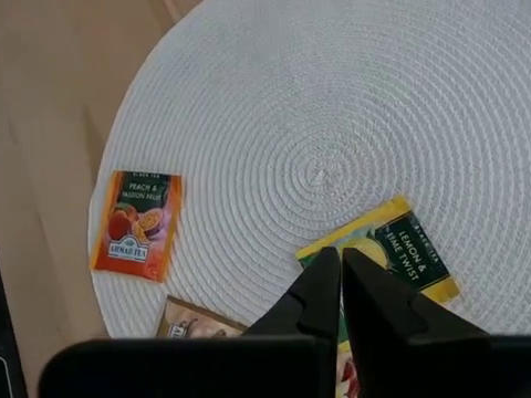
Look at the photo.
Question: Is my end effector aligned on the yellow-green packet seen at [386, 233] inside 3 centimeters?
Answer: No.

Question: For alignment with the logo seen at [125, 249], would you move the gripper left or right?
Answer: Left, judging by the image.

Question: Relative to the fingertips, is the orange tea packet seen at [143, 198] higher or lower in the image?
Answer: In the image, the orange tea packet seen at [143, 198] appears higher than the fingertips.

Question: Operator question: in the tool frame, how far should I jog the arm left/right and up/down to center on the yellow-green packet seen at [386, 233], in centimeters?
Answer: Shift 3.4 centimeters right and 3.8 centimeters down.

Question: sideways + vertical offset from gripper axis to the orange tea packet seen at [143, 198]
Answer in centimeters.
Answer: It's 13.3 centimeters left and 3.5 centimeters down in the gripper's frame.

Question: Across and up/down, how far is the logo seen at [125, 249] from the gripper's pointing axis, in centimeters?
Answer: To line the gripper up with the logo seen at [125, 249] in its own frame, it should move 14.3 centimeters left and 6.7 centimeters down.

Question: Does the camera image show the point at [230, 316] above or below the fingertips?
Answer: In the camera image, the point at [230, 316] is below the fingertips.

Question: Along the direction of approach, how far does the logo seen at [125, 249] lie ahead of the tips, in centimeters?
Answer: Still 13.1 centimeters.

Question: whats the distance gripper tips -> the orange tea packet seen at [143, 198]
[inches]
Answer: Looks like 8.0 inches.

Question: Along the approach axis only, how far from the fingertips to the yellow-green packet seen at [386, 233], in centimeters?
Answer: 9.7 centimeters from the fingertips.

